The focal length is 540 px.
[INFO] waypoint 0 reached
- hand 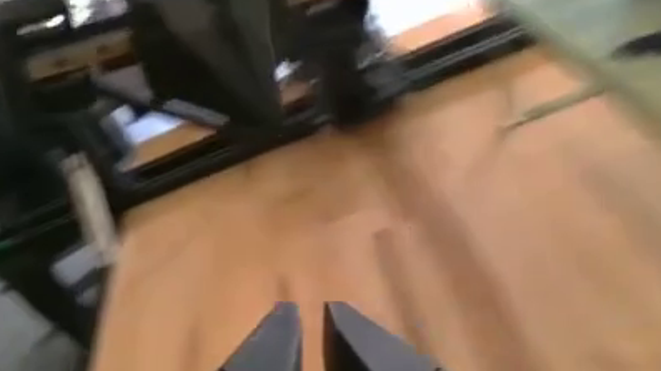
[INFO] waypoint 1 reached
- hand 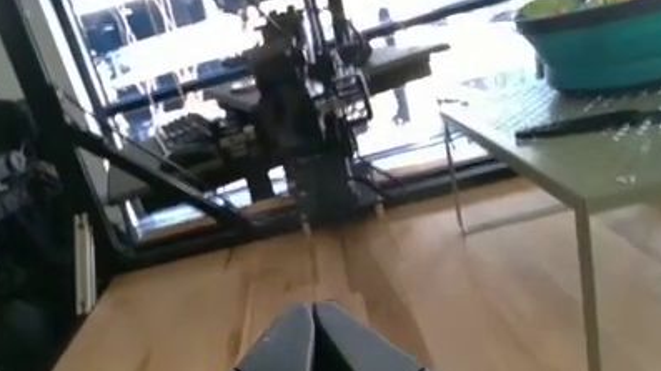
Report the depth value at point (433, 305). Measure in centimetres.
52.6
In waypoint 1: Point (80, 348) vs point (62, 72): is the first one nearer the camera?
Yes
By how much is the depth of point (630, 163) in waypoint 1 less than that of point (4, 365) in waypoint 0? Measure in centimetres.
148.7
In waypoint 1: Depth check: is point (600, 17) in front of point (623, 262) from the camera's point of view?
Yes
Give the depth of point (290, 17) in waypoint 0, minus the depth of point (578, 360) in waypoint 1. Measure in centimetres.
-12.4
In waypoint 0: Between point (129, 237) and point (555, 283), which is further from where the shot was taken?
point (129, 237)
